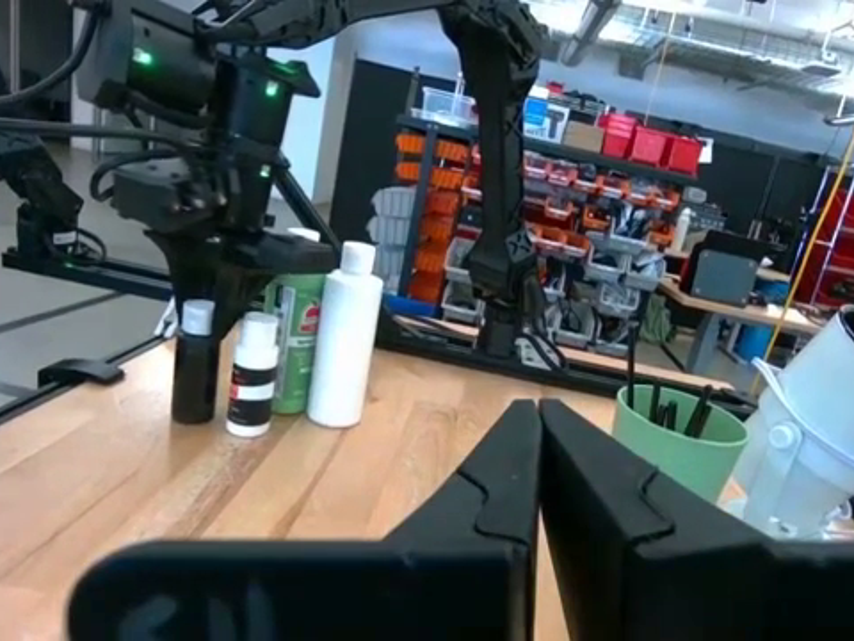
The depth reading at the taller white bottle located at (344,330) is 49.1 cm.
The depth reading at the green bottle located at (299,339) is 48.9 cm.
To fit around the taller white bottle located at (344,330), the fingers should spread 4.6 cm.
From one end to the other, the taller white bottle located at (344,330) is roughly 16.3 cm.
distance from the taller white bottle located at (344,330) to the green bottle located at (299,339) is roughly 3.8 cm
